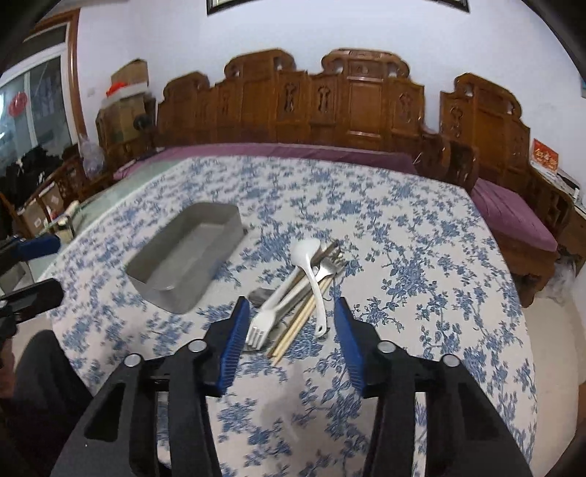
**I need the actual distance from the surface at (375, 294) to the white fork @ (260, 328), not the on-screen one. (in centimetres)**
16.2 centimetres.

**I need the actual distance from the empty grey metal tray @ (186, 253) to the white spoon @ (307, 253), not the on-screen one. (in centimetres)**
21.6 centimetres.

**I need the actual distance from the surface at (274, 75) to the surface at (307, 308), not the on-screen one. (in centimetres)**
146.5 centimetres.

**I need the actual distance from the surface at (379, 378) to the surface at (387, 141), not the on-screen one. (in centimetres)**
132.6 centimetres.

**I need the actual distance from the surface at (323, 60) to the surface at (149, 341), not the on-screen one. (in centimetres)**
150.1 centimetres.

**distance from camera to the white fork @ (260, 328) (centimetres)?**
23.8 centimetres.

